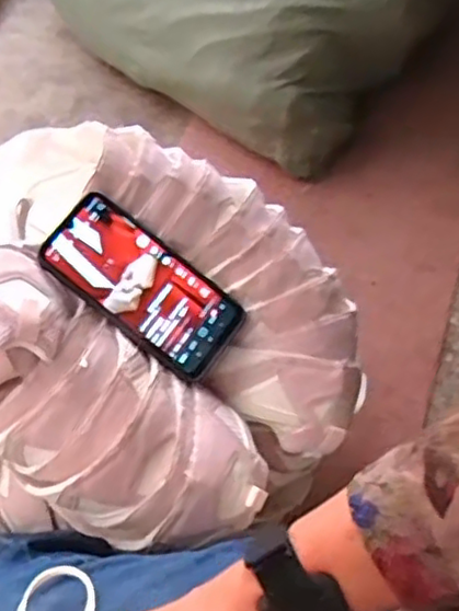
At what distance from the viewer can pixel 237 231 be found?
61.0 cm

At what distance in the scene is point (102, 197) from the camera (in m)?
0.581

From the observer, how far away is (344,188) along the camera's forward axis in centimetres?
119.5

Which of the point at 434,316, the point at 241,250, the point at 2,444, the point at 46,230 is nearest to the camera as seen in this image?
the point at 2,444

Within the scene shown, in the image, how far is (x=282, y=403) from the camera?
2.002 ft

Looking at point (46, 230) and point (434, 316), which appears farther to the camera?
point (434, 316)

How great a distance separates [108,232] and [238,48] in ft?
2.041

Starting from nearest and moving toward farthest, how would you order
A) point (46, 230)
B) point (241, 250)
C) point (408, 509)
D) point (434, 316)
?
1. point (408, 509)
2. point (241, 250)
3. point (46, 230)
4. point (434, 316)

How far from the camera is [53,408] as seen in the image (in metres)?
0.521

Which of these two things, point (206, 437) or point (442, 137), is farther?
point (442, 137)

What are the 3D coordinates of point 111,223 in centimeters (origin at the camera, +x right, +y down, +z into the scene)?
(-9.7, -6.7, 57.9)

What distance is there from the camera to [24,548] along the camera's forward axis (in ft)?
1.565

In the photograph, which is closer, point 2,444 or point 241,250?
point 2,444

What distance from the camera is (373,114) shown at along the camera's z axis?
118.7 cm

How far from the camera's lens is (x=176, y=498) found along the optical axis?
523 millimetres

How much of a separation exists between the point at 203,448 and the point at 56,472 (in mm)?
118

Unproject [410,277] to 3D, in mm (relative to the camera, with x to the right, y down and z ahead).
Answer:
(284, -44, 1150)

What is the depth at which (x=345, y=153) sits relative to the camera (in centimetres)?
120.4

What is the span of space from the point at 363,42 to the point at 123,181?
2.332 feet

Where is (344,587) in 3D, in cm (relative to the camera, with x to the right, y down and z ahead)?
(4.9, 12.2, 31.5)

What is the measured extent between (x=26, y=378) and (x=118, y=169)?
19.3cm

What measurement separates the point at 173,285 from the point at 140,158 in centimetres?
11.7

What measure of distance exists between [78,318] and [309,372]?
0.198 meters
